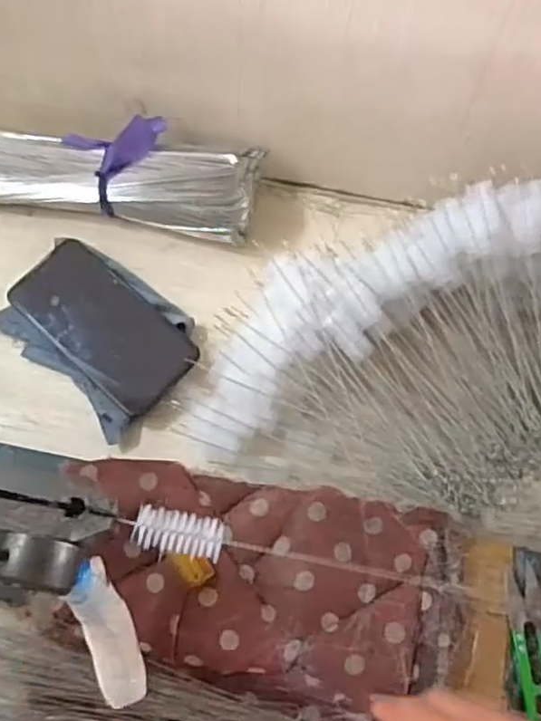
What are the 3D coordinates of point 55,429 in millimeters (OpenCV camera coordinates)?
(-169, 55, 500)

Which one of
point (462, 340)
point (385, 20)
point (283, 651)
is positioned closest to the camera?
point (283, 651)

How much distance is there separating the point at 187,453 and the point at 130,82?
0.32 m

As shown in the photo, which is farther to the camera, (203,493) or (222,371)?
(222,371)

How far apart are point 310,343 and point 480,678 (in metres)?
0.25

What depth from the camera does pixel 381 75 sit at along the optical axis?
0.51 meters

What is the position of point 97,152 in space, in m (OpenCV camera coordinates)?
(-0.151, -0.181, 0.561)

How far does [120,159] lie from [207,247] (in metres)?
0.10

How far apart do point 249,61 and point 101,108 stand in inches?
6.05

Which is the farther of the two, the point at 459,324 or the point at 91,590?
the point at 459,324

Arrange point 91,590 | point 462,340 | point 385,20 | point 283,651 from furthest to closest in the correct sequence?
point 462,340, point 385,20, point 283,651, point 91,590

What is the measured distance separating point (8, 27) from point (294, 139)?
9.96 inches

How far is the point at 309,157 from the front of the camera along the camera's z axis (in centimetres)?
59.4

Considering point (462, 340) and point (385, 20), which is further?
point (462, 340)

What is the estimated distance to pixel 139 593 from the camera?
1.311 feet

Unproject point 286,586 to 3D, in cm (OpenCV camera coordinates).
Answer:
(1.0, 14.1, 39.7)

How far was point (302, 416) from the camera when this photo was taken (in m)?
0.50

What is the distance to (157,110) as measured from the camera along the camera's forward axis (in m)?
0.58

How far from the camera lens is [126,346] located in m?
0.51

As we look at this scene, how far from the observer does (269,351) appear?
484 mm

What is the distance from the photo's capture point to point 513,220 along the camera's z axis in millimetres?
514

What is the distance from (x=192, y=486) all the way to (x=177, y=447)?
7.9cm

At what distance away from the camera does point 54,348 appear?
522mm
